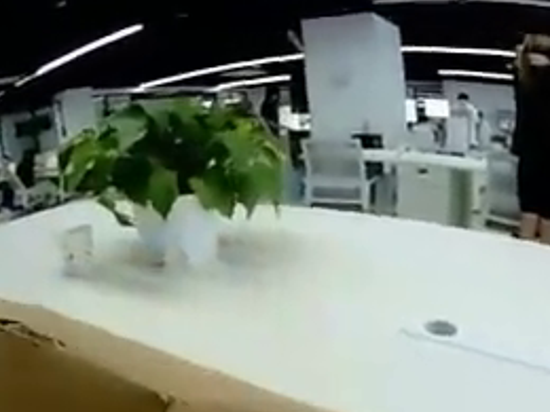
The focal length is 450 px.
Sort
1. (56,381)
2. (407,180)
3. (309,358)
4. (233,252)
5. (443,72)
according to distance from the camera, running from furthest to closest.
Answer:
(443,72) → (407,180) → (233,252) → (309,358) → (56,381)

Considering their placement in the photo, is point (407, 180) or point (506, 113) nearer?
point (407, 180)

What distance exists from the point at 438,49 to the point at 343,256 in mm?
6073

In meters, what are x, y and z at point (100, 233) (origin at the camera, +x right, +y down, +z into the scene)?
(-0.448, 0.059, 1.103)

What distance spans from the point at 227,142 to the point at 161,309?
27.7 cm

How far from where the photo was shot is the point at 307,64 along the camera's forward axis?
5864 mm

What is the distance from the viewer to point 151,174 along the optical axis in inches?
25.09

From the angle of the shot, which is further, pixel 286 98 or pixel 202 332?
pixel 286 98

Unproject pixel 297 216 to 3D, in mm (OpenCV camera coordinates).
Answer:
(57, 26, 1150)

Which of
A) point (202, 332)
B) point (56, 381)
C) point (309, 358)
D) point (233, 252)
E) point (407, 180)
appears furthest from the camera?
point (407, 180)

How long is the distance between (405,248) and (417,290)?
8.91 inches

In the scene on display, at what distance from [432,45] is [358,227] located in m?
5.813

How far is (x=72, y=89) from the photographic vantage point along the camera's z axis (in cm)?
600.3

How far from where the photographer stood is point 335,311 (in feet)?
1.815

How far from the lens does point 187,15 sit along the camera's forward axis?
16.996 ft

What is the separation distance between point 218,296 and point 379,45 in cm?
560.8

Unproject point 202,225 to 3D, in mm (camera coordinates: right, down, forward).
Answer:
(-122, 32, 754)

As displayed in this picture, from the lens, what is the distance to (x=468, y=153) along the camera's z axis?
16.833 ft

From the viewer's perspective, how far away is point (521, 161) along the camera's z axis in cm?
241.3

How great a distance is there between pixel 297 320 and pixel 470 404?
240 mm

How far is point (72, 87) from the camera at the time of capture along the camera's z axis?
19.659 ft

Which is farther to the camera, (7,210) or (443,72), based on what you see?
(443,72)

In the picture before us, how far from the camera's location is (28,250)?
101.6 cm
